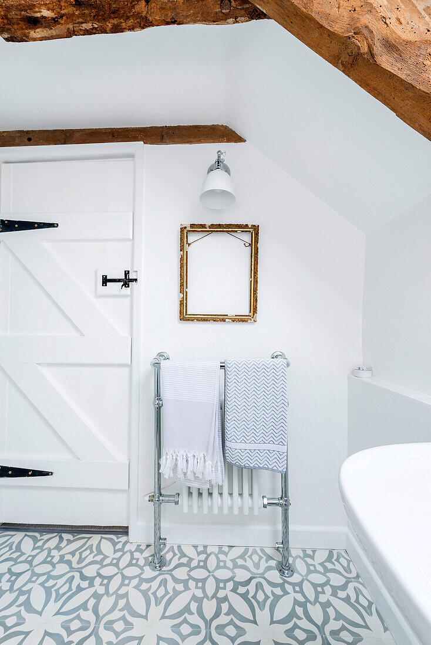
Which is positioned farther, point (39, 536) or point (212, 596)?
point (39, 536)

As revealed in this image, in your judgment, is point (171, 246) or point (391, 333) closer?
point (391, 333)

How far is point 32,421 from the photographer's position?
170cm

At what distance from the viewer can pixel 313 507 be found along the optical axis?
158 centimetres

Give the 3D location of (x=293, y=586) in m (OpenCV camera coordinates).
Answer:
(0.32, 1.09, 1.32)

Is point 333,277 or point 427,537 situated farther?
point 333,277

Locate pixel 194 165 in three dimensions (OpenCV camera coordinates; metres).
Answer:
(-0.11, -0.80, 1.64)

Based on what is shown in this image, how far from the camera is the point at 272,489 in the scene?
1.59 m

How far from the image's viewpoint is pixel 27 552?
1521mm

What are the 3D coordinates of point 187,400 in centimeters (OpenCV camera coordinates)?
(-13, 34, 142)

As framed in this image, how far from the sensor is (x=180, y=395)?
1.43m

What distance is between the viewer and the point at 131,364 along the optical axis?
1.63 meters

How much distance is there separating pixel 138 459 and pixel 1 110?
1849mm

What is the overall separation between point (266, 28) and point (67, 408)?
1799 millimetres

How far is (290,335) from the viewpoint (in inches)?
63.3

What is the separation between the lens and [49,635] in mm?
1117

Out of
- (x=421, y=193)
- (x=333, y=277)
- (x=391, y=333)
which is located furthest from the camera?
(x=333, y=277)

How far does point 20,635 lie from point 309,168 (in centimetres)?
214

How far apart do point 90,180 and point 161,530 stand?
1816mm

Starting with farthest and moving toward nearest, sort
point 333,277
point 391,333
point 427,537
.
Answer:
1. point 333,277
2. point 391,333
3. point 427,537

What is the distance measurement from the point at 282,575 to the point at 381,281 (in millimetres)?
1343

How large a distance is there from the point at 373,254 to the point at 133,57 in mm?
1284

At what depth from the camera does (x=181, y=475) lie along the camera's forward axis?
1.41m
